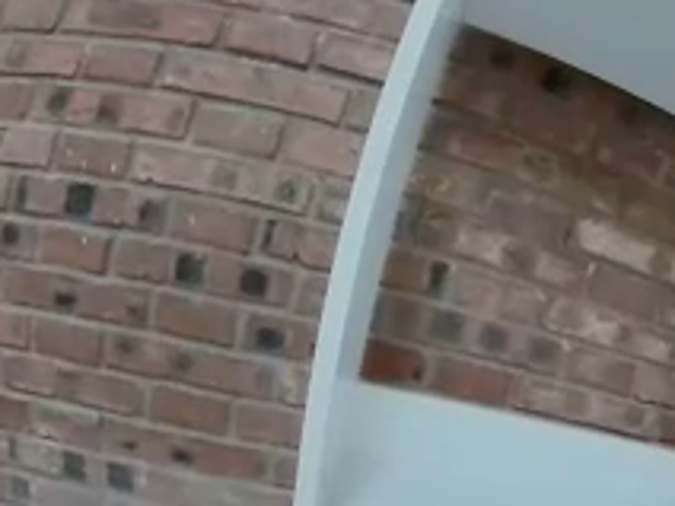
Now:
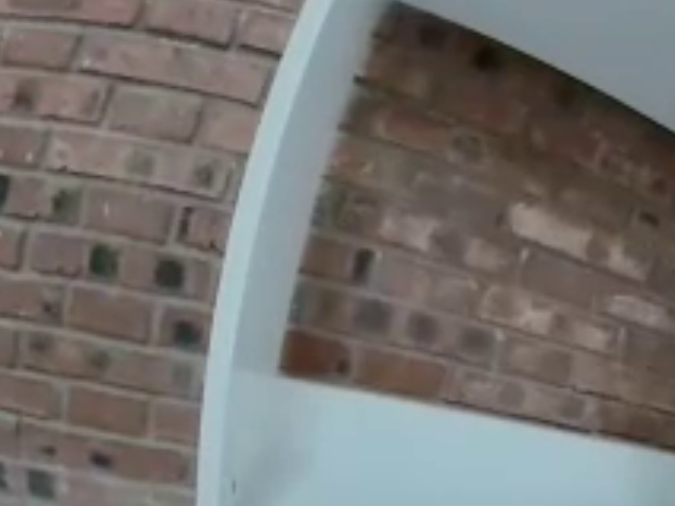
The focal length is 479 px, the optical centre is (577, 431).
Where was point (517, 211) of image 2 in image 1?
[584, 227]
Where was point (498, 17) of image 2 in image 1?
[569, 42]
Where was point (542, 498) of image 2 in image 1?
[606, 503]
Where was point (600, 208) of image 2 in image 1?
[664, 223]
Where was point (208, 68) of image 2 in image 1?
[288, 87]
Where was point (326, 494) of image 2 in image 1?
[405, 494]
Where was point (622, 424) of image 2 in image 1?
out of view
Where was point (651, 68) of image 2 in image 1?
out of view
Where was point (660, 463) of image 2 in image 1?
out of view
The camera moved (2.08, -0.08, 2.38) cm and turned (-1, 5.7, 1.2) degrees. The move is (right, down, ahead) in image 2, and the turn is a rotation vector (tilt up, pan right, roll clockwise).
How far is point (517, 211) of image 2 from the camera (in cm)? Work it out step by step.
In image 1: (584, 227)
Lens distortion: too large to triangulate
Depth ≈ 58.6 cm
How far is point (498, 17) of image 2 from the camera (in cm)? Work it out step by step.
In image 1: (569, 42)
Lens distortion: too large to triangulate
Depth ≈ 39.4 cm
